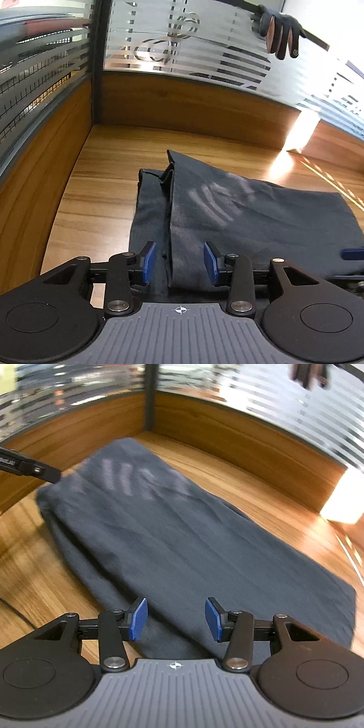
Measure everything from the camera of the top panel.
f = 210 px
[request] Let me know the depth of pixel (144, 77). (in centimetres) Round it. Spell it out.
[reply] Forty centimetres.
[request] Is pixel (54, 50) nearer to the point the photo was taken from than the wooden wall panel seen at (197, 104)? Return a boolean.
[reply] True
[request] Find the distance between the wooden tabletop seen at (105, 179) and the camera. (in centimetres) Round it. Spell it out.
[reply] Thirty-four centimetres.
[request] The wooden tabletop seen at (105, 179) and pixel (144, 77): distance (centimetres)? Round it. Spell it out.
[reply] Twenty-three centimetres.
